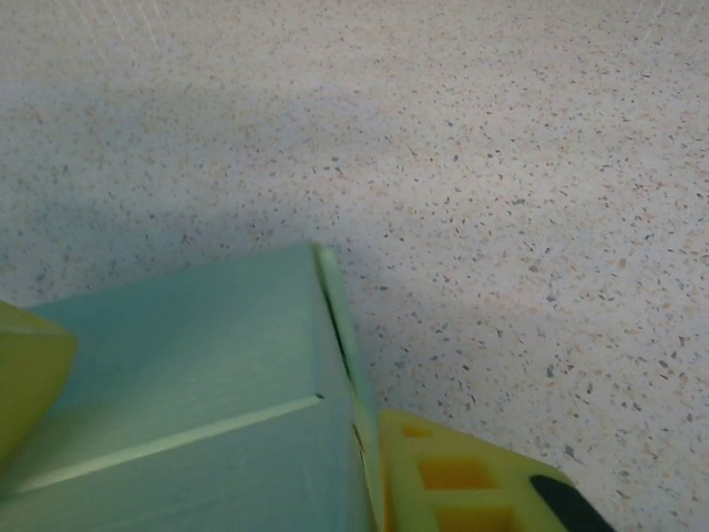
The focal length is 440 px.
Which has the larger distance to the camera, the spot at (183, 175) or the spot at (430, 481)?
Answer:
The spot at (183, 175) is deeper.
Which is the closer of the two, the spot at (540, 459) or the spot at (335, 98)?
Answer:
The nearer one is the spot at (540, 459).
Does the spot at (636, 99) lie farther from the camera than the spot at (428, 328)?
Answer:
yes
